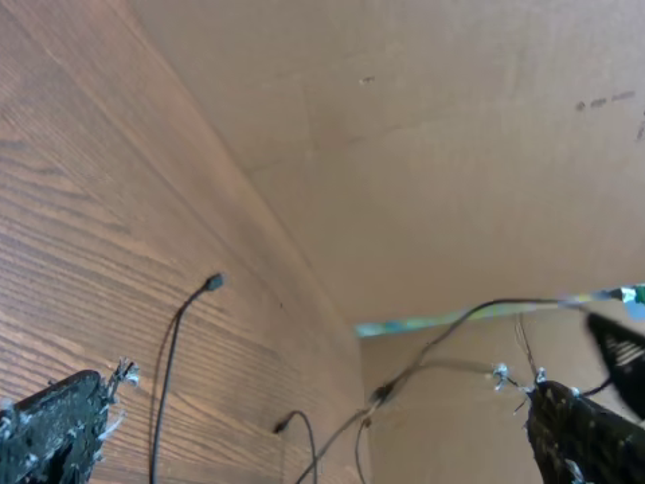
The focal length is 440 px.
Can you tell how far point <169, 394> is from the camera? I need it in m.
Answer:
0.406
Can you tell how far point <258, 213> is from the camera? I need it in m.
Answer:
0.728
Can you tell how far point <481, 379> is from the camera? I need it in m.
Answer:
1.135
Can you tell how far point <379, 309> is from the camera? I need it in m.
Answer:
1.170
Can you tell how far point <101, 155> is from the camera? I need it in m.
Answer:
0.385
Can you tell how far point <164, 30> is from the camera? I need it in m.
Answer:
0.511
